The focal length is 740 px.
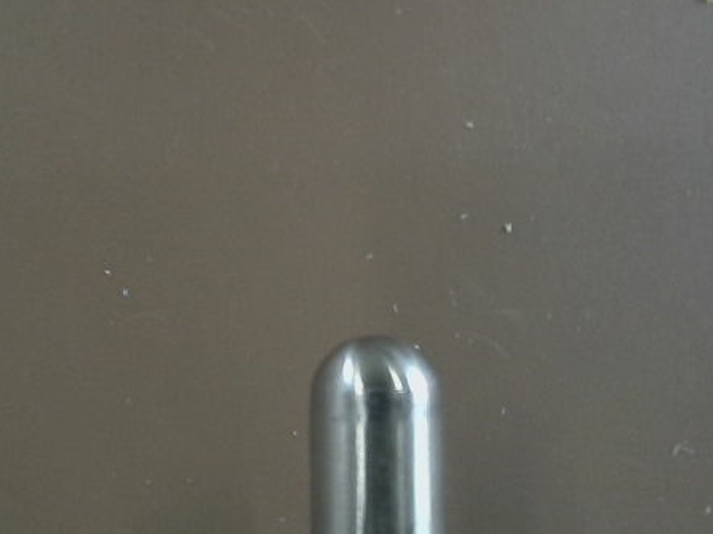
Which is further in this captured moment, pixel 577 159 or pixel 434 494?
pixel 577 159

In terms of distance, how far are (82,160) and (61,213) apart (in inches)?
0.53

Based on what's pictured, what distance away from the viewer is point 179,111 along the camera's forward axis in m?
0.18

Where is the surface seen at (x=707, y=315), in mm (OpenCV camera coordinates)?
(87, 12, 190)

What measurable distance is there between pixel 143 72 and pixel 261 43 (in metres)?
0.03

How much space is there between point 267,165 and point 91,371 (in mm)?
64

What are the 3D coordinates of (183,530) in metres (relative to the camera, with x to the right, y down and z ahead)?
(-0.040, 0.060, 0.171)

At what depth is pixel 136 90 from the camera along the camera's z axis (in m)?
0.18

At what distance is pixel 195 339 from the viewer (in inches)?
6.88

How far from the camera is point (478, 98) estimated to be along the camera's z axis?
188 millimetres

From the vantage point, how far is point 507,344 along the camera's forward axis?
18.3cm

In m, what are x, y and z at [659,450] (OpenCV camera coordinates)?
(0.073, 0.044, 0.186)

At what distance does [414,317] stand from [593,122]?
68mm

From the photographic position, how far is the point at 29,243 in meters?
0.17

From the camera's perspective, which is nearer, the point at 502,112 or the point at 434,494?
the point at 434,494

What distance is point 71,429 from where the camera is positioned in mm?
170

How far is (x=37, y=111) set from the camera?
17.4 cm

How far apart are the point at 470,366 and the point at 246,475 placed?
0.06 meters

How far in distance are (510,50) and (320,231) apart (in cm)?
6.8

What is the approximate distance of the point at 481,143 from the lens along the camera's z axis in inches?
7.36
